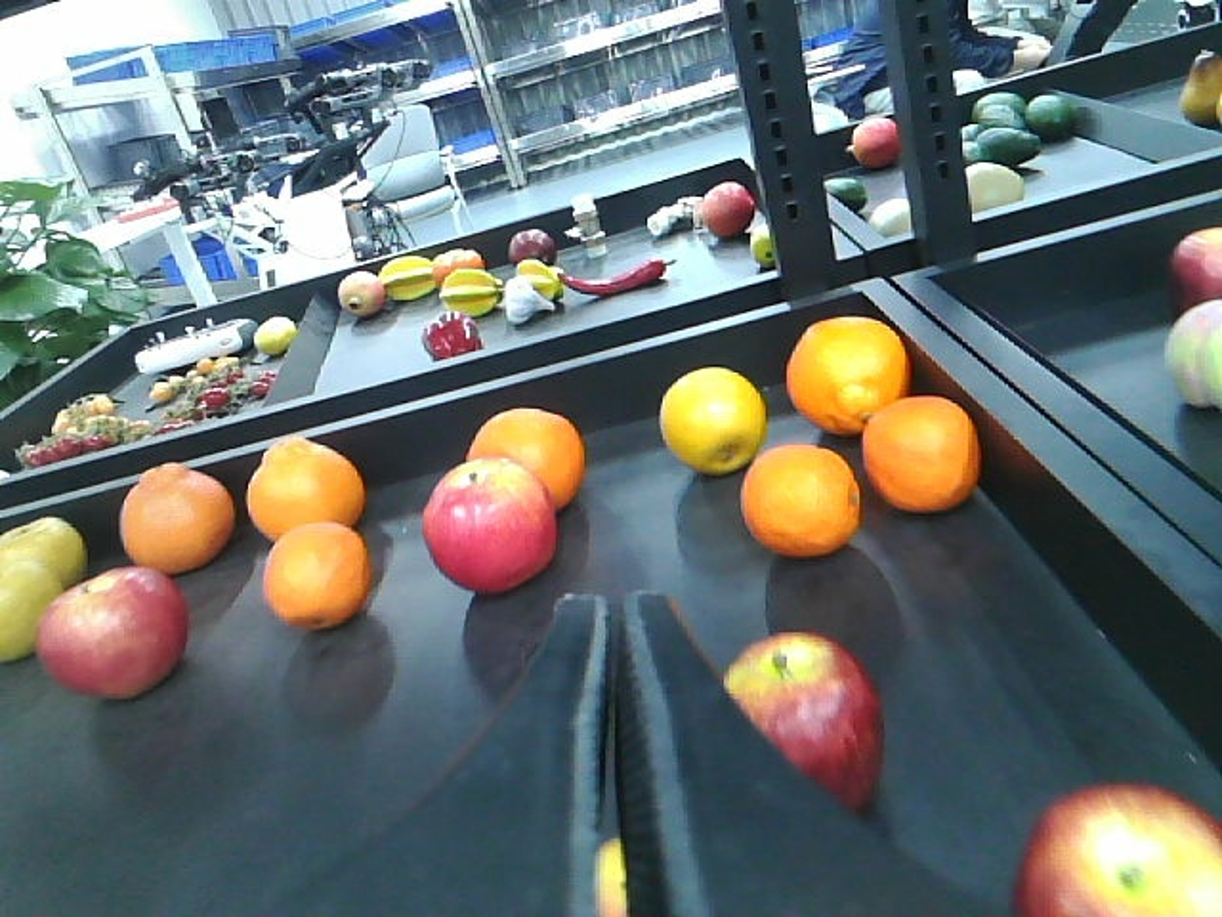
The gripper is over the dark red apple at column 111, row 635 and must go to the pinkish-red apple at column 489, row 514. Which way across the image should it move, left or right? right
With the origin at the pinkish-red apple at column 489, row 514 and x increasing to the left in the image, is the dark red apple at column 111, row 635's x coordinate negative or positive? positive
